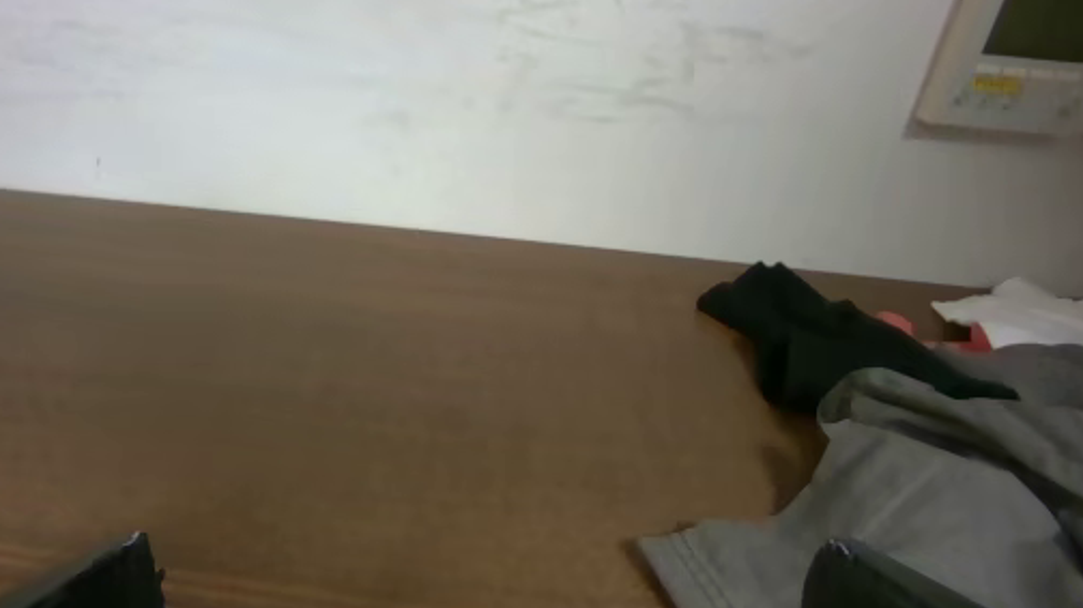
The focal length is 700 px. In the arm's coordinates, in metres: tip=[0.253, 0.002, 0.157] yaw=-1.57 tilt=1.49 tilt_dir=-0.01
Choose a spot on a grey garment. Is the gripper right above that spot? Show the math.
Grey garment: pixel (1011, 493)
Spot straight below the gripper: below the picture
Gap right in the picture ≈ 0.240 m
Gap up in the picture ≈ 0.159 m
Picture right, in the arm's axes = (cos(yaw), sin(yaw)) = (cos(-1.57), sin(-1.57)) = (0.001, -1.000)
Picture up, in the arm's axes = (-sin(yaw), cos(yaw)) = (1.000, 0.001)
Move = gap right × picture right + gap up × picture up = 0.240 × (0.001, -1.000) + 0.159 × (1.000, 0.001) = (0.159, -0.240) m
Target = tip + move = (0.253, 0.002) + (0.159, -0.240) = (0.412, -0.238) m
Distance to move = √(0.159² + (-0.240)²) = 0.288 m
Lined up (within 0.02 m)? 0.288 ≥ 0.02, so no
